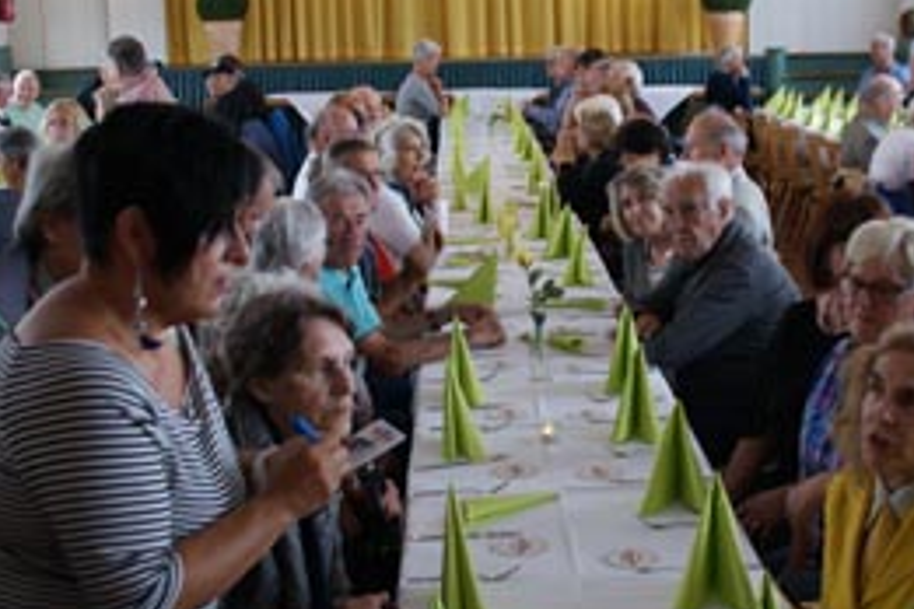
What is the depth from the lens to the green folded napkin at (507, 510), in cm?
283.3
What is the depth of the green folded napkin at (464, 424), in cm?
321.1
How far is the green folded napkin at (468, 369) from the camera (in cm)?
353.9
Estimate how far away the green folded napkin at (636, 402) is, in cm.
330.7
